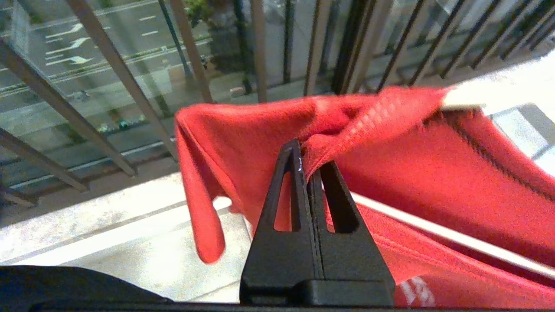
Between the surface at (184, 264) and the surface at (199, 99), the one more in the foreground is the surface at (199, 99).
Between the surface at (239, 223) and the surface at (52, 162), the one more in the foreground is the surface at (52, 162).
Between the surface at (90, 167) and the surface at (82, 49), the one more in the foreground is the surface at (82, 49).
Taking depth into account, the surface at (90, 167) and the surface at (1, 66) are 37 centimetres apart.
